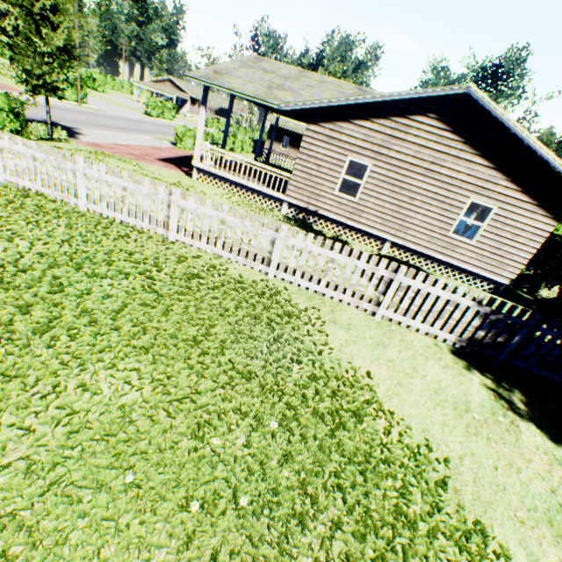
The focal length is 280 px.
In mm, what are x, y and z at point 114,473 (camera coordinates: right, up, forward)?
(-1344, -1557, 2270)

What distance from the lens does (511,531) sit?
9.43ft

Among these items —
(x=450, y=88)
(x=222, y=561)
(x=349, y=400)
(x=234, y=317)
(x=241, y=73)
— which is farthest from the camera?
(x=241, y=73)

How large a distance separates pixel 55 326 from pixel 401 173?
473 inches

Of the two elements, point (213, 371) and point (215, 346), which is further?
point (215, 346)

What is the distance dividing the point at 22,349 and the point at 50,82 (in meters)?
16.2

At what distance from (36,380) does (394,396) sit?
4328 mm

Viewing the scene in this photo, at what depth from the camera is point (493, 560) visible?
2547 mm

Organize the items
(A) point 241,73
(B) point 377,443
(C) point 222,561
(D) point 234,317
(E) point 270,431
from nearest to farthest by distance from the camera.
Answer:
(C) point 222,561 → (E) point 270,431 → (B) point 377,443 → (D) point 234,317 → (A) point 241,73

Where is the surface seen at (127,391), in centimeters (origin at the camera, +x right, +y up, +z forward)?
(-161, -116, 295)

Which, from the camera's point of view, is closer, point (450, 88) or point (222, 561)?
point (222, 561)

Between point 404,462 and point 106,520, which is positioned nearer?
point 106,520

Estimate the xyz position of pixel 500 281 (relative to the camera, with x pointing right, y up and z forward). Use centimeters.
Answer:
(903, -2, 1158)

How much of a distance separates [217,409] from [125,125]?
33.9 meters

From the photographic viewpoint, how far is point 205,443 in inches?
106

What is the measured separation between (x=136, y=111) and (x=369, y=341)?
52.0 m

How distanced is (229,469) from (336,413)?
57.7 inches

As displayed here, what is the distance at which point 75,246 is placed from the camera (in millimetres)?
5324

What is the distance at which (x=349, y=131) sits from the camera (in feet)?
37.2

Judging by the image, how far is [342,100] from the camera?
10.6 m

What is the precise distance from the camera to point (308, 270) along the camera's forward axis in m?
5.93

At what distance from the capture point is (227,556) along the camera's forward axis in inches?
82.7

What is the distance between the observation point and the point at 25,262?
4.38m
